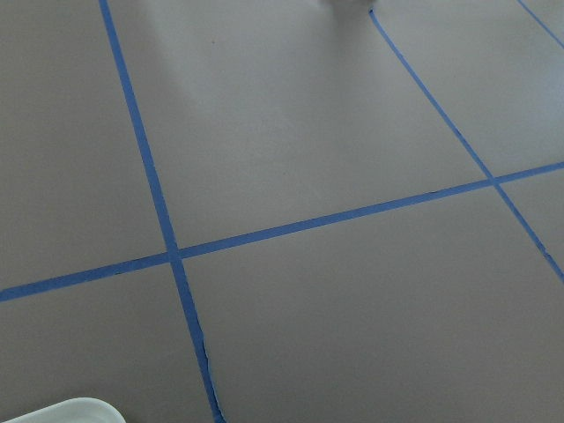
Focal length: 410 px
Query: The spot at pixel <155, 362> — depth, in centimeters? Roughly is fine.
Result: 31 centimeters or so.
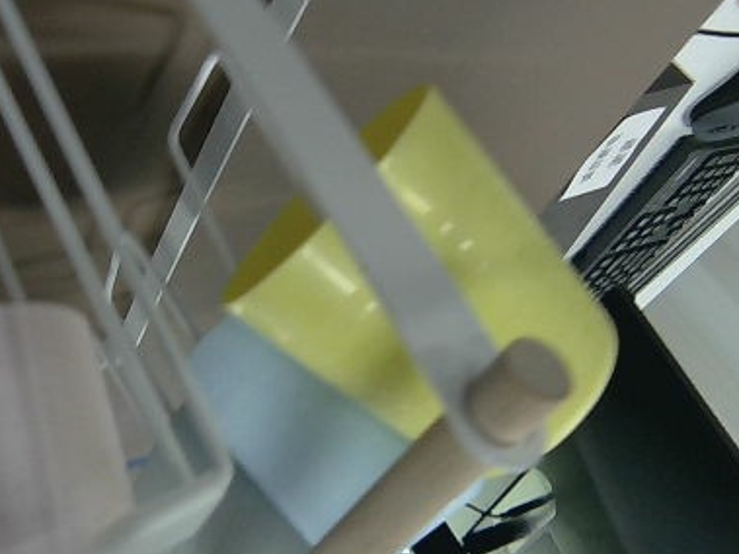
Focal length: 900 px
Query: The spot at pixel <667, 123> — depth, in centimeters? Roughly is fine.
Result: 82 centimeters or so.
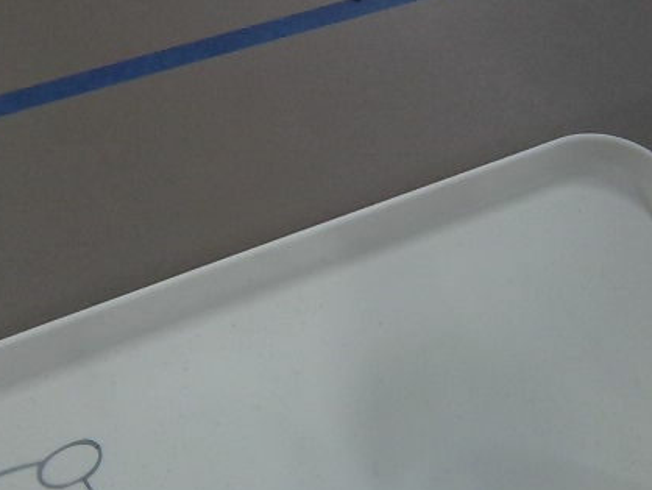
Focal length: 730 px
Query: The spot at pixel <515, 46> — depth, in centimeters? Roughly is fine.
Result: 29 centimeters or so.
